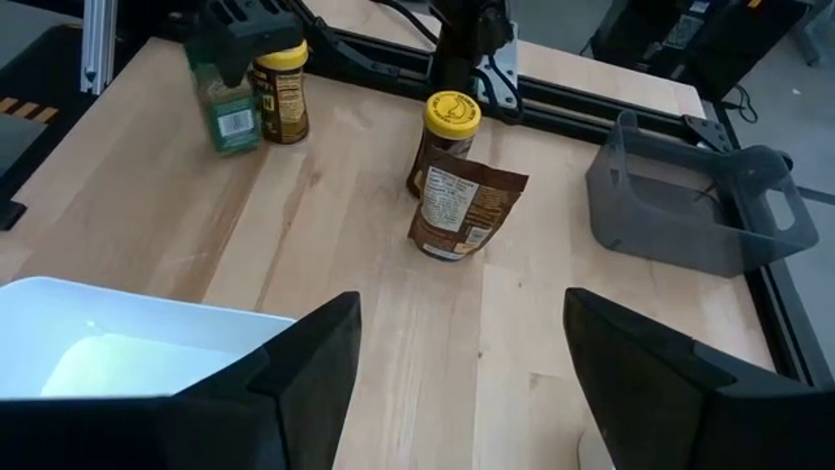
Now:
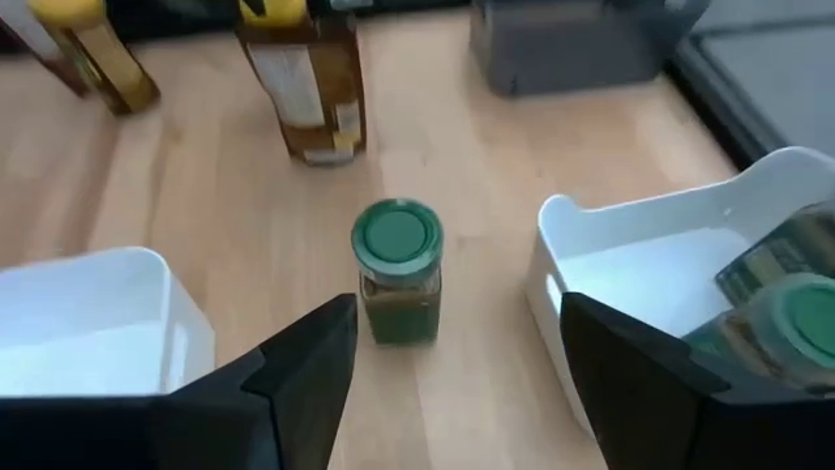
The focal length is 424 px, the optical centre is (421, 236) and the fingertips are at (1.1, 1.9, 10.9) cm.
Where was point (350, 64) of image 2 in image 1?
[505, 205]
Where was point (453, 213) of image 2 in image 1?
[532, 346]
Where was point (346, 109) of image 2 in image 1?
[480, 230]
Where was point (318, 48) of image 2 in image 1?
[488, 188]
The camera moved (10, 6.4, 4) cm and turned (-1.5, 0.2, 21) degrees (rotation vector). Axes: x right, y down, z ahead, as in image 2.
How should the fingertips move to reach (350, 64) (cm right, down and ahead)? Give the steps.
In image 1: (505, 205)
Lens distortion: small
With the camera's turn undone = (505, 205) rotated by (1.5, -0.2, -21) degrees = (485, 166)
Shift in x = 485 − 350 = 135 px
Pixels from centre = 485 − 421 = 64 px
Depth = (focal length × move right − pixels from centre × move ahead) ÷ shift = (424 × 10 − 64 × 4) ÷ 135 = (4240 − 256) ÷ 135 = 3984 ÷ 135 = 29.5 cm
Right of the camera = (x − centre x) × depth ÷ focal length = (350 − 421) × 29.5 ÷ 424 = -4.9 cm
Down from the camera = (y − centre y) × depth ÷ focal length = (64 − 236) × 29.5 ÷ 424 = -12.0 cm
Offset = (right, down, depth) − fingertips = (-4.9, -12.0, 29.5) − (1.1, 1.9, 10.9) = (-6.0, -13.9, 18.6) cm
If I closed now, would that point be between the fingertips? no
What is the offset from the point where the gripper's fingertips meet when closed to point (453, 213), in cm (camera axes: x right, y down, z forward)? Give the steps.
In image 1: (532, 346)
Lens distortion: small
With the camera's turn undone = (532, 346) rotated by (1.5, -0.2, -21) degrees = (560, 288)
Shift in x = 560 − 453 = 107 px
Pixels from centre = 560 − 421 = 139 px
Depth = (focal length × move right − pixels from centre × move ahead) ÷ shift = (424 × 10 − 139 × 4) ÷ 107 = (4240 − 556) ÷ 107 = 3684 ÷ 107 = 34.4 cm
Right of the camera = (x − centre x) × depth ÷ focal length = (453 − 421) × 34.4 ÷ 424 = 2.6 cm
Down from the camera = (y − centre y) × depth ÷ focal length = (213 − 236) × 34.4 ÷ 424 = -1.9 cm
Offset = (right, down, depth) − fingertips = (2.6, -1.9, 34.4) − (1.1, 1.9, 10.9) = (1.5, -3.8, 23.5) cm
If I closed now, would that point be between the fingertips? no
